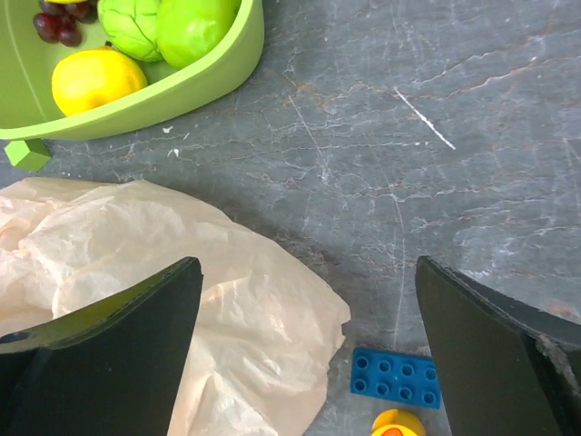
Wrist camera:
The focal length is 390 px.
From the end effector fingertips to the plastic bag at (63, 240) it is 182 mm.
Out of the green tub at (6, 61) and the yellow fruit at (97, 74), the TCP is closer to the yellow fruit.
